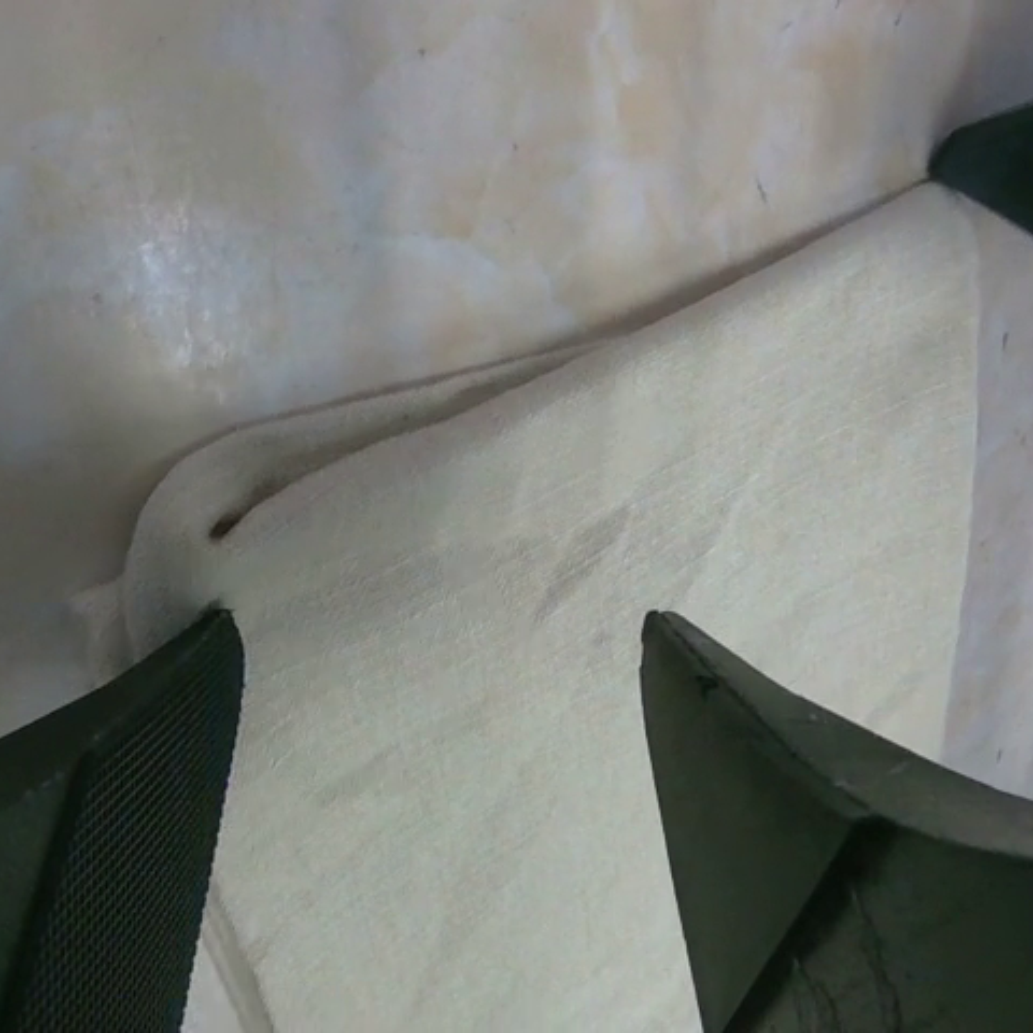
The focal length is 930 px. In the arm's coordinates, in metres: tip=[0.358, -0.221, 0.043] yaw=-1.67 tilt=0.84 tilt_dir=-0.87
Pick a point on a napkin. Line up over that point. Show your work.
Napkin: at (635, 560)
Spot straight below the gripper: (355, 590)
Offset right in the image ≈ 0.078 m
Offset up in the image ≈ -0.011 m (measured in the arm's xy plane; from this camera angle, the point appears above the landing spot)
Image right, in the arm's axes = (cos(yaw), sin(yaw)) = (cos(-1.67), sin(-1.67)) = (-0.099, -0.995)
Image up, in the arm's axes = (-sin(yaw), cos(yaw)) = (0.995, -0.099)
Move = offset right * image right + offset up * image up = 0.078 * (-0.099, -0.995) + (-0.011) * (0.995, -0.099) = (-0.019, -0.077) m
Goal = tip + move = (0.358, -0.221) + (-0.019, -0.077) = (0.339, -0.298) m
Length of the move = sqrt((-0.019)^2 + (-0.077)^2) = 0.079 m
Lined up to begin with (within 0.02 m)? 0.079 >= 0.02, so no
